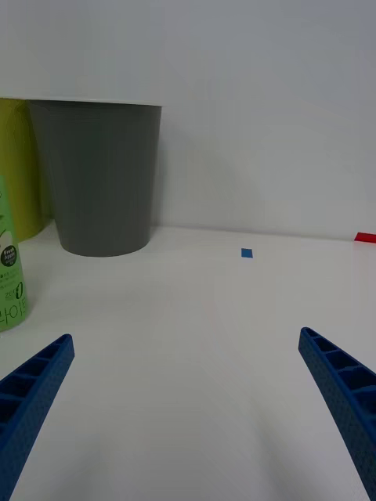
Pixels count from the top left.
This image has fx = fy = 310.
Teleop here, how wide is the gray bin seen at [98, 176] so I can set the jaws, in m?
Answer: 0.17 meters
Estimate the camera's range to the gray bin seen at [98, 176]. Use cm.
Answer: 43 centimeters
